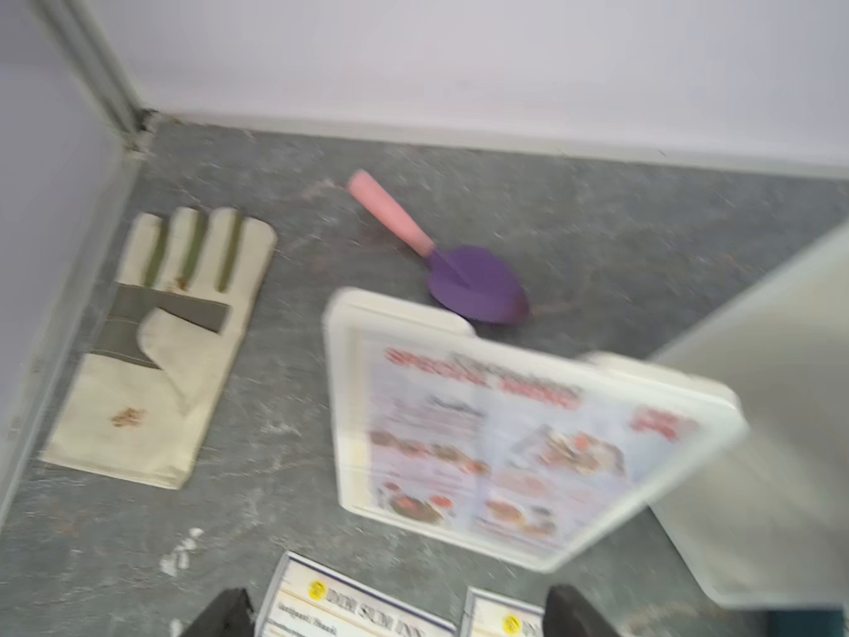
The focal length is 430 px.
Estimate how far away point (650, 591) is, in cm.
32.9
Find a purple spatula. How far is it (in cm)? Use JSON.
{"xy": [473, 282], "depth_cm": 41.0}
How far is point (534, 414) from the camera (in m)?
0.189
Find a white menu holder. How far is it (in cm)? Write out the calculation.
Location: (507, 450)
Edge pixels: (330, 399), (671, 487)
Size in the image = √((671 − 330)² + (487 − 399)²) = 352 px
Real size ≈ 17.0 cm
Depth = focal length × real size ÷ size in the image = 430 × 17.0 ÷ 352 = 20.8 cm
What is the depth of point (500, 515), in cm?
27.4
